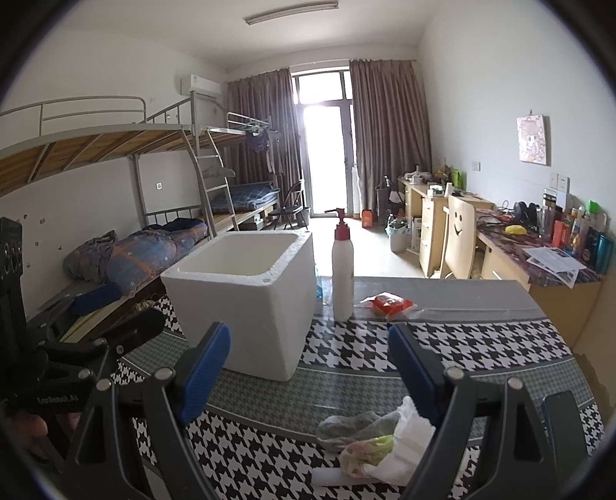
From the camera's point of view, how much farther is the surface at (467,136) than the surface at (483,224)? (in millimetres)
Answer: 808
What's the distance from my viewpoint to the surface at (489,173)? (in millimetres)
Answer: 1406
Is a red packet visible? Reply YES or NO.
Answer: YES
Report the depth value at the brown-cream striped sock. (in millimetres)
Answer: not in frame
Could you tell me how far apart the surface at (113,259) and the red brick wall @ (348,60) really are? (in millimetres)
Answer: no red brick wall in this image
